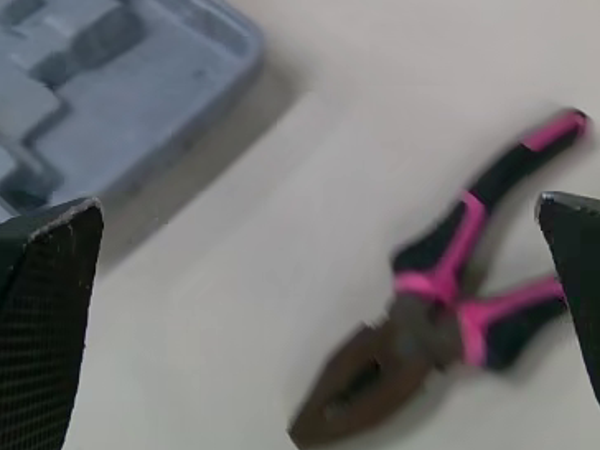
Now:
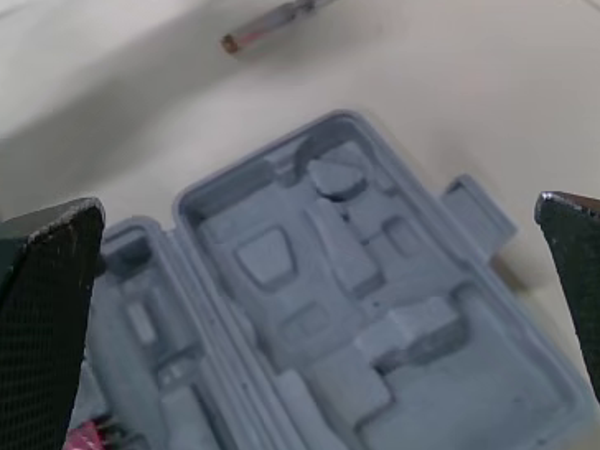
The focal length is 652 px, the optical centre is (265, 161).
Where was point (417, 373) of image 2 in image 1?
[92, 77]
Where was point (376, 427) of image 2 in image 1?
[49, 137]
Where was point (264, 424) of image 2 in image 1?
out of view
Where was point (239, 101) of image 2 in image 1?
out of view
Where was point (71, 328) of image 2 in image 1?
on the gripper
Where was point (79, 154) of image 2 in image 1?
out of view
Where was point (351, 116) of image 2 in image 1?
out of view
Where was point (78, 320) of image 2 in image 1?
on the gripper
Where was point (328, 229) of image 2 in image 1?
out of view
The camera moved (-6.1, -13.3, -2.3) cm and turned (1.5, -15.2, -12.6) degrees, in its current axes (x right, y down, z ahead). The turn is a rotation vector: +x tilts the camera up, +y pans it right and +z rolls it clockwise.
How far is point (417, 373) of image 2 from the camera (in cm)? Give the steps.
Same point in image 1: (92, 77)
Lens distortion: small
Without the rotation = (92, 77) rotated by (-1.5, 15.2, 12.6) degrees = (287, 81)
Parallax in y = 81 - 373 = -292 px
Pixels from centre = 81 - 161 = -80 px
Depth = (focal length * move down - pixels from centre * move ahead) / parallax = (652 * (-13.3) - (-80) * (-2.3)) / (-292) = (-8671.6 - 184) / (-292) = -8855.6 / (-292) = 30.3 cm
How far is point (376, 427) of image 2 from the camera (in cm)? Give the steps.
Same point in image 1: (49, 137)
Lens distortion: small
Without the rotation = (49, 137) rotated by (-1.5, 15.2, 12.6) degrees = (236, 129)
Parallax in y = 129 - 427 = -298 px
Pixels from centre = 129 - 161 = -32 px
Depth = (focal length * move down - pixels from centre * move ahead) / parallax = (652 * (-13.3) - (-32) * (-2.3)) / (-298) = (-8671.6 - 73.6) / (-298) = -8745.2 / (-298) = 29.3 cm
